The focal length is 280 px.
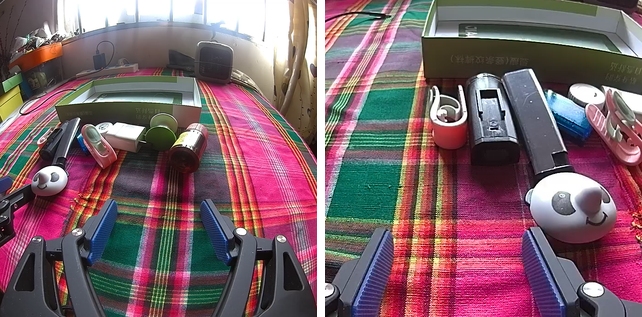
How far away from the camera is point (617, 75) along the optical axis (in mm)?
218

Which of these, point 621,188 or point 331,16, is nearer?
point 621,188

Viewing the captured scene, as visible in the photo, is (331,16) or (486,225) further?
(331,16)

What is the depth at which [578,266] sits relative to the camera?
119 mm

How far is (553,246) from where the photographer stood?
125 millimetres

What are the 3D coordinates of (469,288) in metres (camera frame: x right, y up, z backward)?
(-0.005, -0.054, -0.110)

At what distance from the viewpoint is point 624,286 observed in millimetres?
112

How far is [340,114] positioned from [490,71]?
0.385 ft

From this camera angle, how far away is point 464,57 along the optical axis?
0.204 meters

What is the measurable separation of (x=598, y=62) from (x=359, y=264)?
0.217 meters

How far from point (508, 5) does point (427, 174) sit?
0.252 metres

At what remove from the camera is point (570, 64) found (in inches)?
8.31

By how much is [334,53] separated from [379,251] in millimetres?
249

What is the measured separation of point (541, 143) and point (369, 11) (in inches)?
13.86

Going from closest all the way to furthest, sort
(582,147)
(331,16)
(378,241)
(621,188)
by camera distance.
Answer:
(378,241)
(621,188)
(582,147)
(331,16)

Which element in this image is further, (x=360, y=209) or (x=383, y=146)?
(x=383, y=146)

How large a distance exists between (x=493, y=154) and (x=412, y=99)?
3.33 inches

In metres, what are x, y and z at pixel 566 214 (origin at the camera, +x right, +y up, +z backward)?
(0.036, -0.024, -0.117)

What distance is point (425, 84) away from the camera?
0.696ft

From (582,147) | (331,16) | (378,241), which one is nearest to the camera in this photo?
(378,241)

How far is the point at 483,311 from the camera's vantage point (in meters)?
0.104

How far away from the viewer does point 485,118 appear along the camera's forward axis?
0.518 ft

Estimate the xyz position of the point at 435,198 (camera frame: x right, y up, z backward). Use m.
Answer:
(-0.024, -0.020, -0.141)
